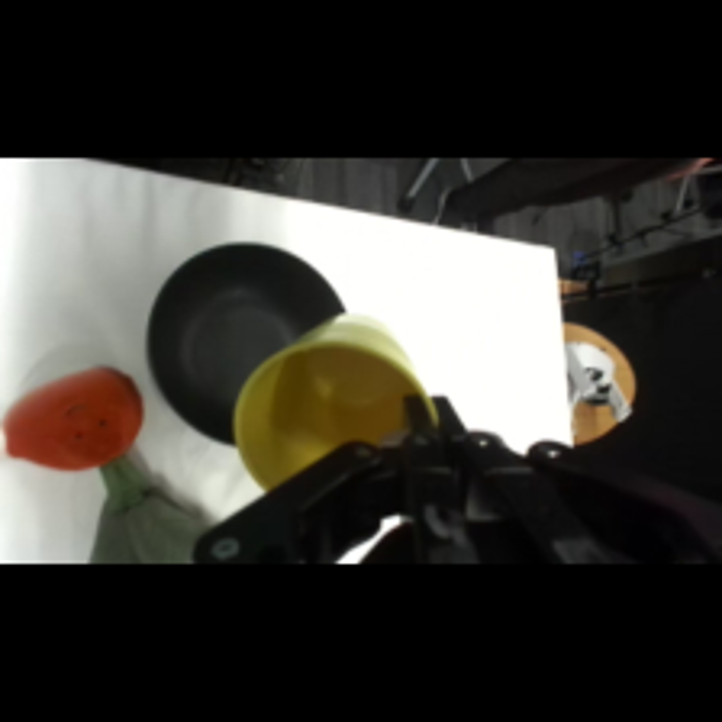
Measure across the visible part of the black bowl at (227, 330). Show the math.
True size ≈ 15.8 cm
Opposite edges: (169, 397), (288, 253)
Apparent size = √((288 - 169)² + (397 - 253)²) = 187 px
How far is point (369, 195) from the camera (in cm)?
159.6
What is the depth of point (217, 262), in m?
0.34
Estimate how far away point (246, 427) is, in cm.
15.3
